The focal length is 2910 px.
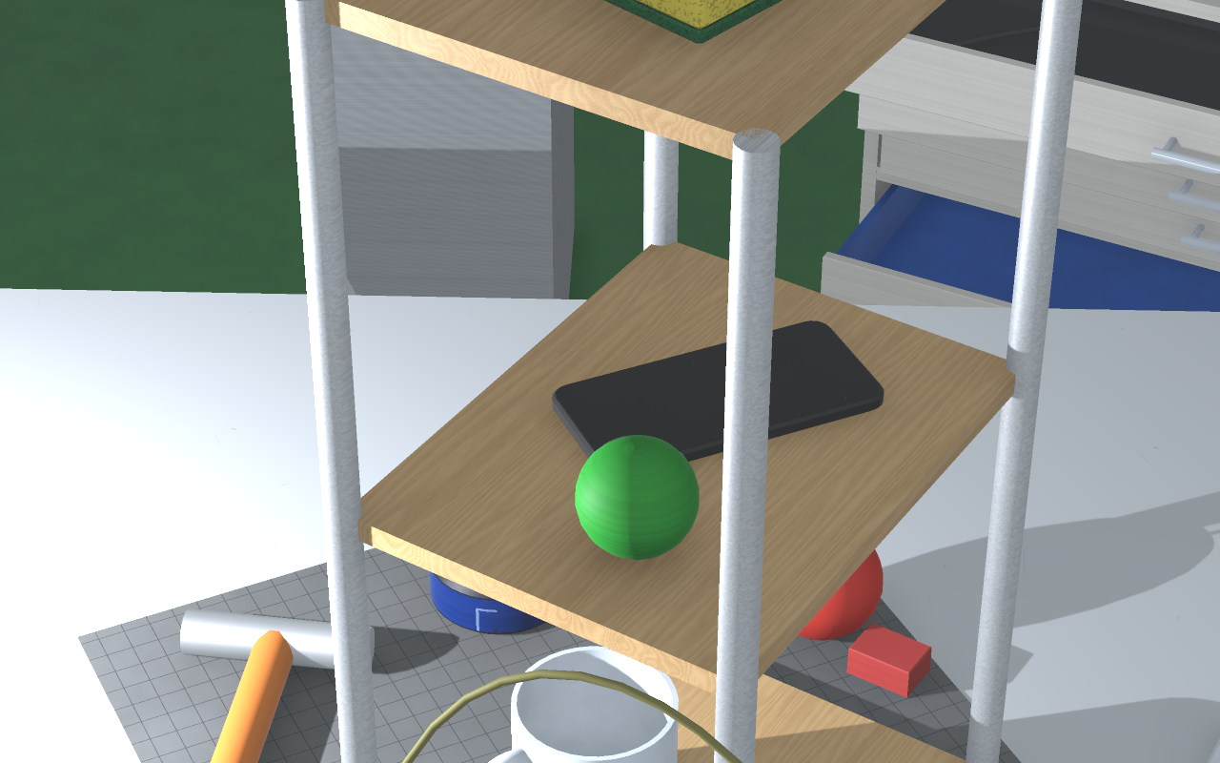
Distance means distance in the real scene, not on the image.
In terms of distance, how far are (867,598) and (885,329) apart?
26.1 centimetres

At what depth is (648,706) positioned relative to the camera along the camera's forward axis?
1.574 m

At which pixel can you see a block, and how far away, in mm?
(889, 660), 1677 mm

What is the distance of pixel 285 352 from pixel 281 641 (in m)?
0.323

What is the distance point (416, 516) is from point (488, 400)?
0.096 metres

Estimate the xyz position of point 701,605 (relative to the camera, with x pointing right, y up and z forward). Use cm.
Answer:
(4.1, -10.0, 130.6)

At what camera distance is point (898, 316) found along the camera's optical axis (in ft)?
6.533

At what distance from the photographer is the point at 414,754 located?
1258 mm

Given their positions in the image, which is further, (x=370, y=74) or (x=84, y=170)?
(x=84, y=170)

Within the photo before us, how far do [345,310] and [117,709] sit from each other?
18.74 inches

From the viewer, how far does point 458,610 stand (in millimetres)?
1717

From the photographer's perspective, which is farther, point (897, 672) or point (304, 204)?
point (897, 672)

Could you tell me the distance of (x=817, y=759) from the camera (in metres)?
1.622

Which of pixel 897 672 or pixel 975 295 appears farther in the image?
pixel 975 295

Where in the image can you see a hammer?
(261,670)

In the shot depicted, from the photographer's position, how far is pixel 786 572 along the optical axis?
132.4 cm

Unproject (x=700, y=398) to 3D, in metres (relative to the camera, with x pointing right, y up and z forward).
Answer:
(0.044, -0.008, 1.417)

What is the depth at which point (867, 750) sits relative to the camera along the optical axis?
1.628 meters

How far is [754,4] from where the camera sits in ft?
3.851
